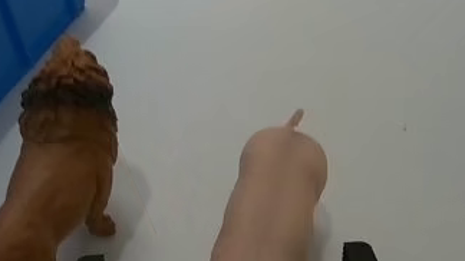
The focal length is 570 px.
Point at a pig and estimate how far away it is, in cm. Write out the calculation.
Pixel: (267, 222)
Opposite edges: (217, 237), (311, 260)
Span in pixels = √((311 - 217)² + (260 - 237)²) = 97 px
Real span ≈ 3.0 cm
Distance from the camera = focal length · real span / span in pixels = 570 · 3.0 / 97 = 17.6 cm
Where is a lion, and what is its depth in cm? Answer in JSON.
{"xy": [60, 185], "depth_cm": 17.6}
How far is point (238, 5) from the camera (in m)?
0.322
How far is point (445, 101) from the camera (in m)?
0.263
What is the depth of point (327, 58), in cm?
28.8
